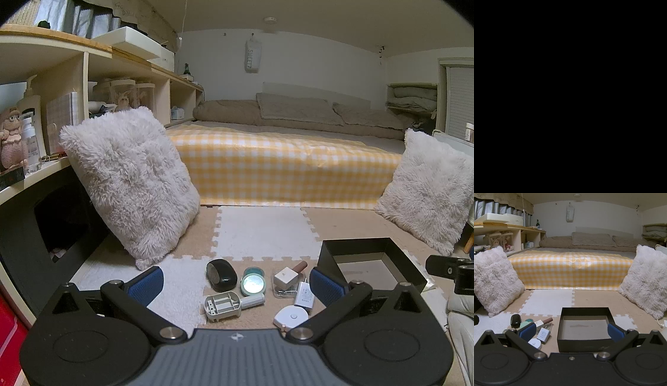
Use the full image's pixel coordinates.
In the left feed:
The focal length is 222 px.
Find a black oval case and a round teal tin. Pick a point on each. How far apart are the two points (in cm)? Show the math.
Black oval case: pixel (222, 274), depth ≈ 42.1 cm
Round teal tin: pixel (252, 280), depth ≈ 41.6 cm
Difference in the image plane ≈ 6.0 cm
Depth difference = 42.1 - 41.6 = 0.5 cm
Distance = √(difference in the image plane² + depth difference²) = √(6.0² + 0.5²) = 6.0 cm
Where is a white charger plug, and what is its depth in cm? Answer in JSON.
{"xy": [303, 295], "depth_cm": 36.4}
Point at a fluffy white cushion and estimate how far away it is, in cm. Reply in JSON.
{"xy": [130, 185], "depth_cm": 42.1}
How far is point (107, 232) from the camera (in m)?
0.574
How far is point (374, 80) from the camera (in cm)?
167.2
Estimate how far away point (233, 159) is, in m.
0.671
